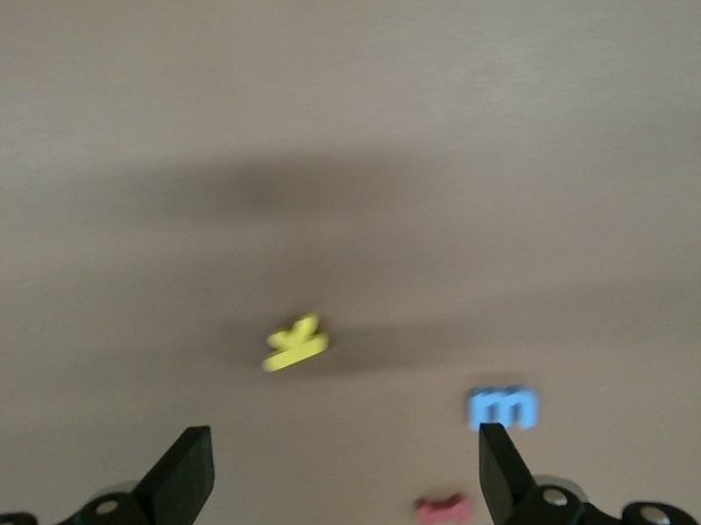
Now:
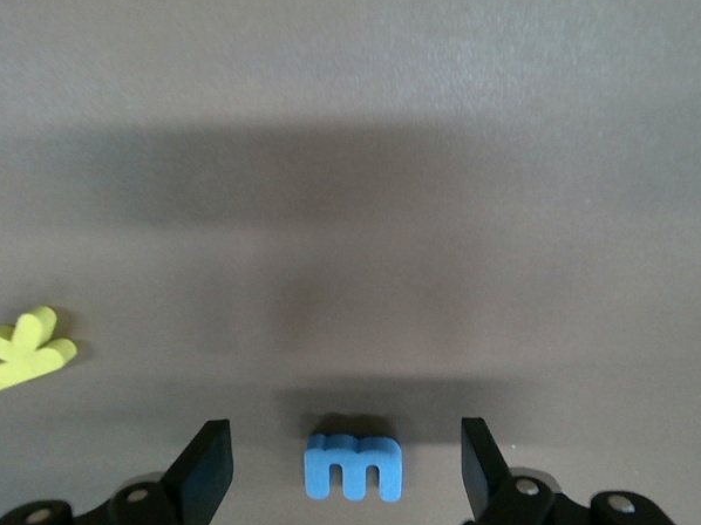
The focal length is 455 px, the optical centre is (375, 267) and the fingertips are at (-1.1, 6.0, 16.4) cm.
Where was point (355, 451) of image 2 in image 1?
[505, 395]
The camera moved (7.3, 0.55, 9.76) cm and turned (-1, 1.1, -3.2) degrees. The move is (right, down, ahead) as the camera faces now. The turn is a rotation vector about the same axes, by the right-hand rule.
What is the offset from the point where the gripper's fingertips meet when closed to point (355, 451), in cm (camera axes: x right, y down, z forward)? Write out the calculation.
Same point in image 1: (505, 395)
Lens distortion: small
With the camera's turn undone = (505, 395) rotated by (1, -1.1, 3.2) degrees = (488, 393)
Parallax in x = 488 - 355 = 133 px
Pixels from centre = 488 - 375 = 113 px
Depth = (focal length × move right - pixels from centre × move ahead) / parallax = (455 × 7.3 - 113 × 9.76) / 133 = (3321.5 - 1102.88) / 133 = 2218.62 / 133 = 16.7 cm
Right of the camera = (x - centre x) × depth / focal length = (355 - 375) × 16.7 / 455 = -0.7 cm
Down from the camera = (y - centre y) × depth / focal length = (451 - 267) × 16.7 / 455 = 6.8 cm
From the fingertips = (right, down, depth) - fingertips = (-0.7, 6.8, 16.7) - (-1.1, 6.0, 16.4) = (0.4, 0.8, 0.3) cm
Is that point where the fingertips would close? yes
